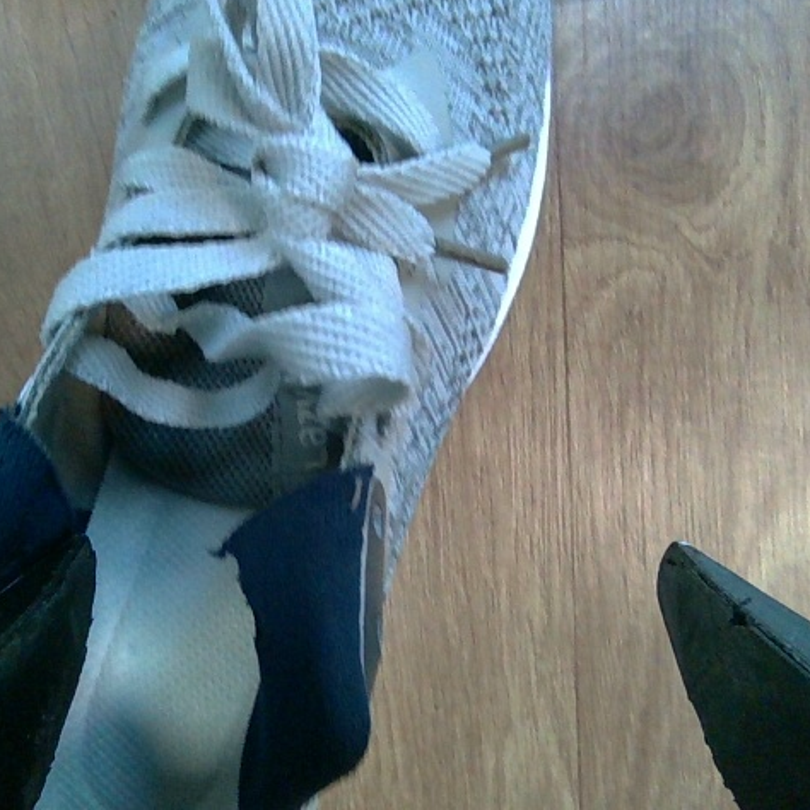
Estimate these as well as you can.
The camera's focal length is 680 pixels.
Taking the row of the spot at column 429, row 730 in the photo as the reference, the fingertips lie above it.
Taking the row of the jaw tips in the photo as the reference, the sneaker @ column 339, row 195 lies above it.
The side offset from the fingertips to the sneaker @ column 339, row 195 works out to 6 mm left.
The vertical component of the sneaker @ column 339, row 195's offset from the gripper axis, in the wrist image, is 49 mm up.
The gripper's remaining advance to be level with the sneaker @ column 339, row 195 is 14 mm.
